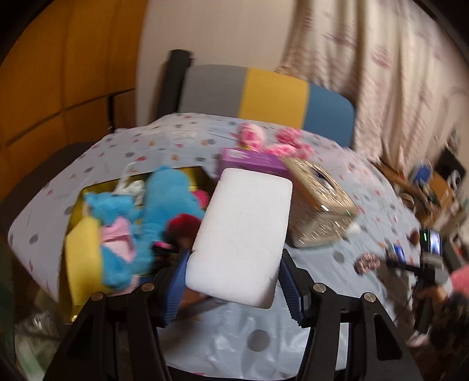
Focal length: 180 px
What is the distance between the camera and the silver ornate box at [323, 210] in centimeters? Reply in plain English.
Its depth is about 25.5 cm.

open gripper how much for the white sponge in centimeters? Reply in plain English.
That'd be about 5.6 cm.

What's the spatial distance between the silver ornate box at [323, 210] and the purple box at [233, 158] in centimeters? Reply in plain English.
roughly 17.9 cm

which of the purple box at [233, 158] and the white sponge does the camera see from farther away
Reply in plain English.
My answer is the purple box.

